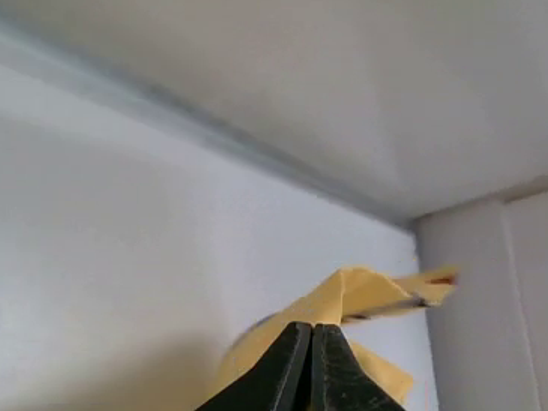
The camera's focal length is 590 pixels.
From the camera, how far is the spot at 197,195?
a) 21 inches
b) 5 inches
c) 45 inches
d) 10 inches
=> a
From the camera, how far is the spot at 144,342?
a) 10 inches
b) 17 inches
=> b
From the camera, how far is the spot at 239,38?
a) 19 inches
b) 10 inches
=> a
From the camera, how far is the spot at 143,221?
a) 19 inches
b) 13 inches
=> a
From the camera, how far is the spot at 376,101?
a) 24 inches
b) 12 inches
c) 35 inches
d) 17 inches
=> a
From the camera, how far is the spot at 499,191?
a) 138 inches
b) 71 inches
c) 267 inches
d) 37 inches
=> d
